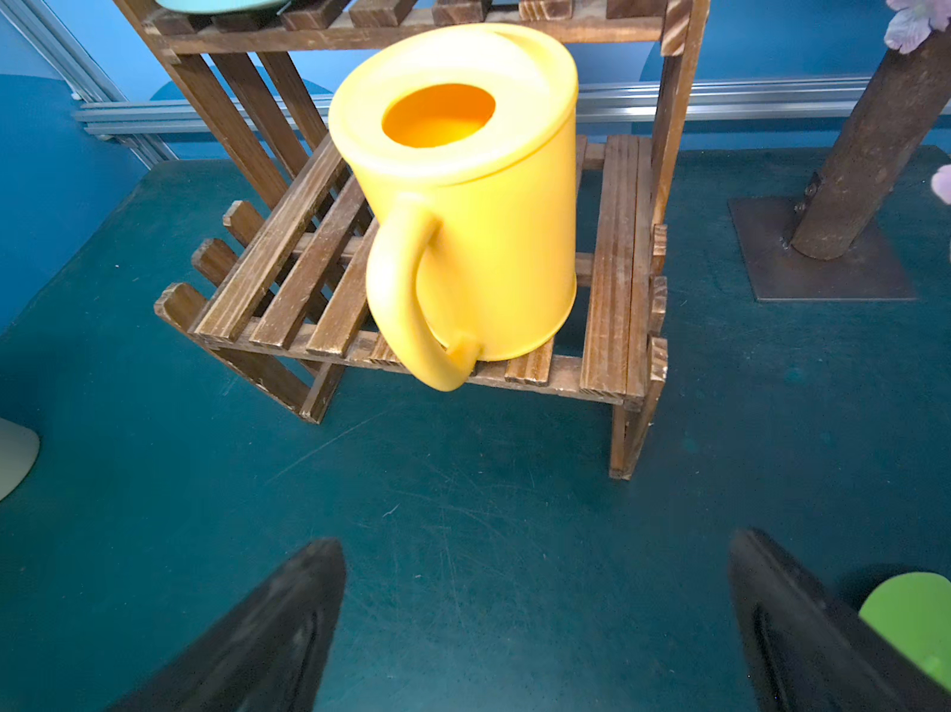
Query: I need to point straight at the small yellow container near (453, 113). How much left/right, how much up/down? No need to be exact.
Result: Left: 0.03 m and up: 0.09 m
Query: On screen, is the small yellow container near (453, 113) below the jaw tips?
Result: No
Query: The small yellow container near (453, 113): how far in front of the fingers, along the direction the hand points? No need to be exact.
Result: 0.12 m
